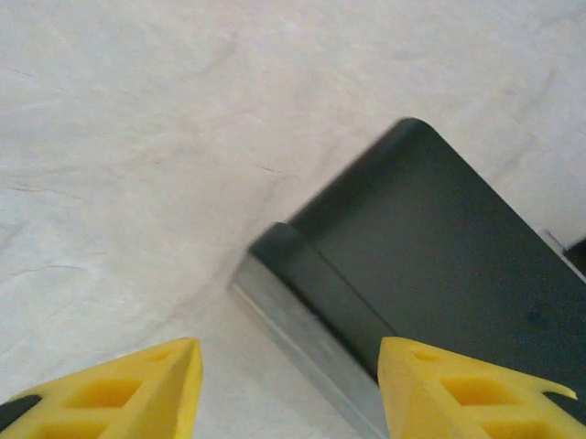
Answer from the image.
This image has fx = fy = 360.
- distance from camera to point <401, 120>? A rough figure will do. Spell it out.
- one hundred forty-three millimetres
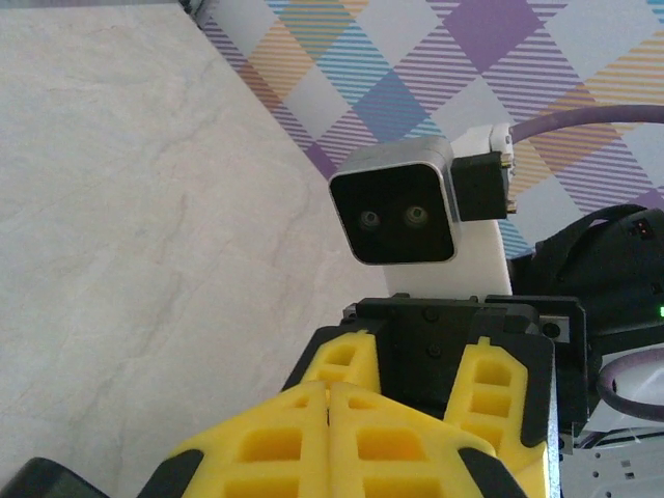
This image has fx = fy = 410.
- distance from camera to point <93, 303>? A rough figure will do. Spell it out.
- three hundred thirty millimetres
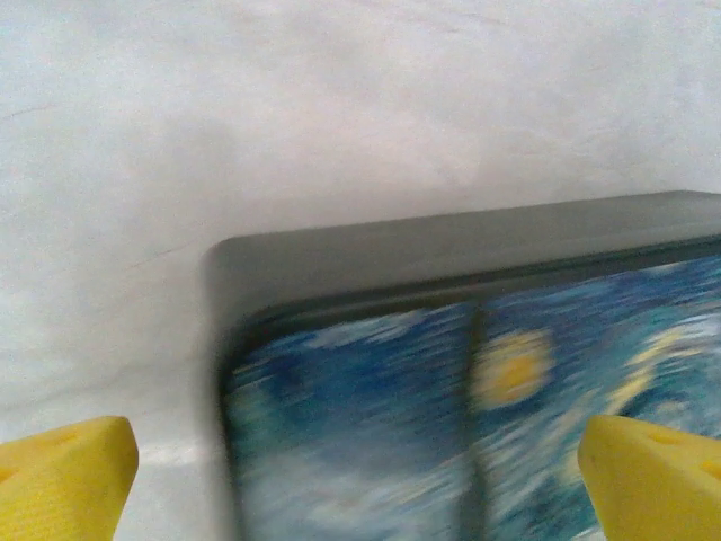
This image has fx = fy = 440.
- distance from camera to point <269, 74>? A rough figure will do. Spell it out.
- one hundred forty millimetres
